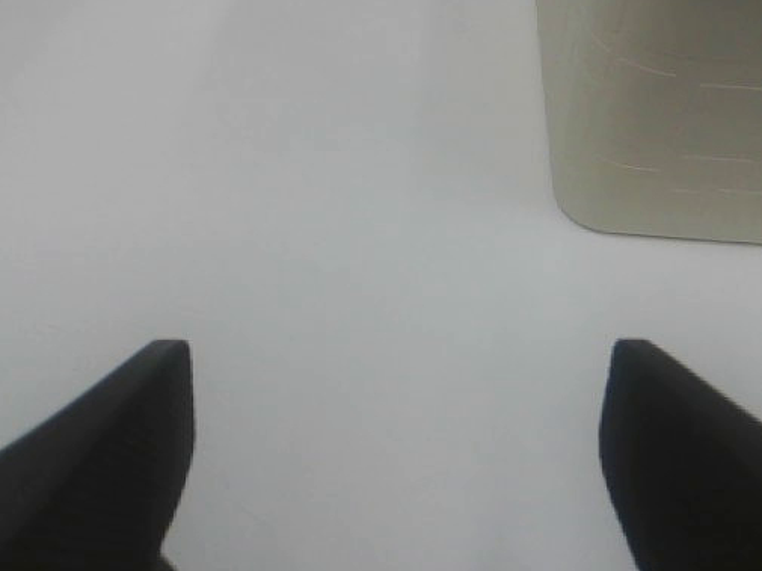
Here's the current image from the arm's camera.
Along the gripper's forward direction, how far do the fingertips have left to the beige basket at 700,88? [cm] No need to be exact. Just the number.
23
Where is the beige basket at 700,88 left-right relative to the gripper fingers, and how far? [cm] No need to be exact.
right 14
